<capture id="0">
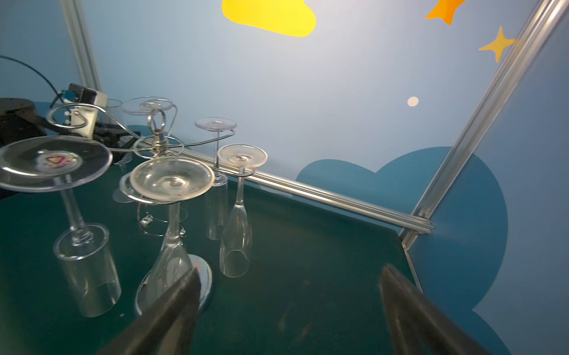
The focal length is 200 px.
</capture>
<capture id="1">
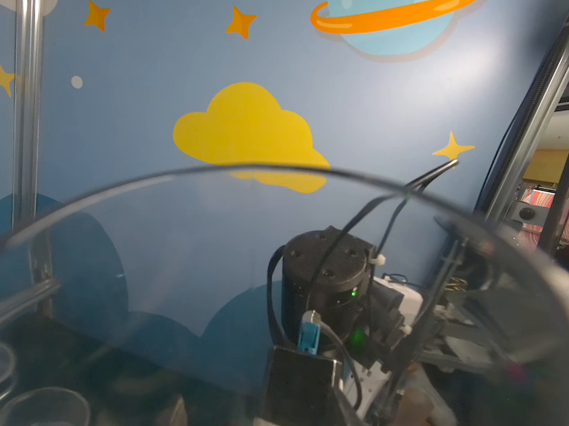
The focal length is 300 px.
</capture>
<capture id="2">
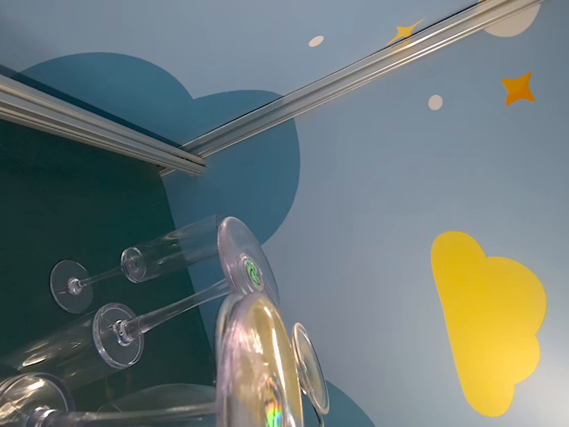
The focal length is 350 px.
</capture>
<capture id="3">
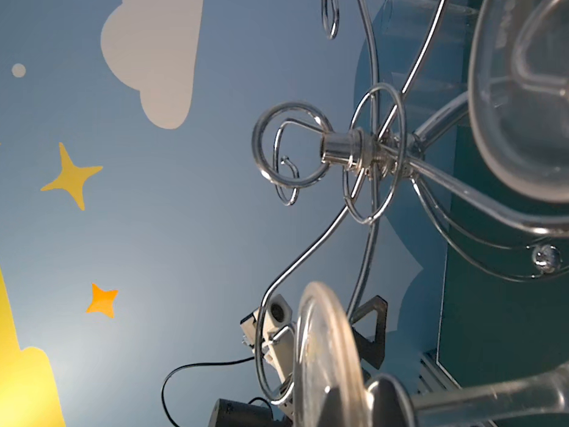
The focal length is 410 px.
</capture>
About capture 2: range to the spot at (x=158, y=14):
39.5 centimeters
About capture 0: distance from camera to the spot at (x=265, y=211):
66.5 centimeters
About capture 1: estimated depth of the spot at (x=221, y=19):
61.5 centimeters
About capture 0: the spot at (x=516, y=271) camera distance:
35.8 centimeters
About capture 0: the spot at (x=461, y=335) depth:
5.9 centimeters
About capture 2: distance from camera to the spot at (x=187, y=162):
74.6 centimeters
